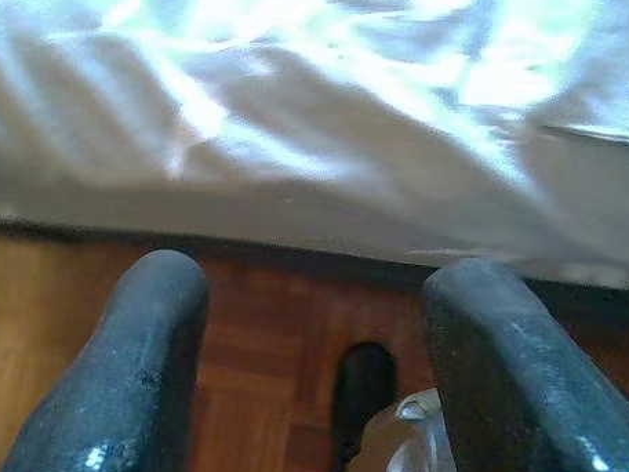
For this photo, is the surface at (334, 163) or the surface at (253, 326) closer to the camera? the surface at (334, 163)
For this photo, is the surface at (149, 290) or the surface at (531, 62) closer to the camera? the surface at (149, 290)
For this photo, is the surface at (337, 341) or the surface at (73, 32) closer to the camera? the surface at (73, 32)
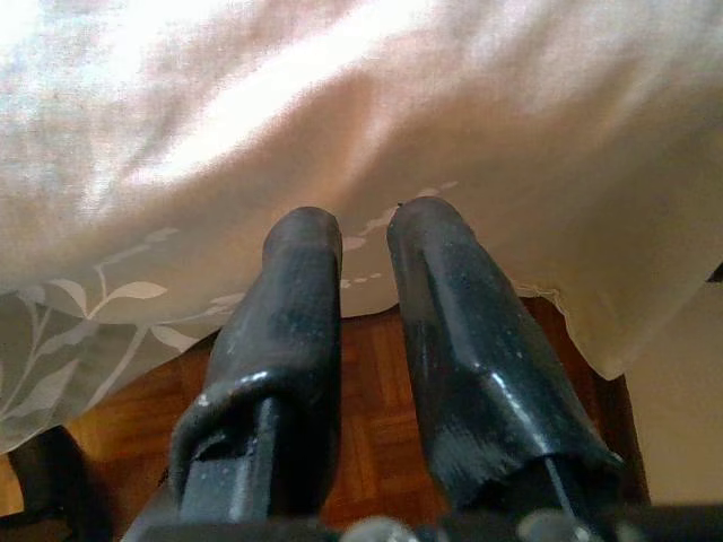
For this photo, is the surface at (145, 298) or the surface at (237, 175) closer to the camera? the surface at (237, 175)
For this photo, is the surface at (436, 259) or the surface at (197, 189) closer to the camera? the surface at (436, 259)
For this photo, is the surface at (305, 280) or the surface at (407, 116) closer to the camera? the surface at (305, 280)
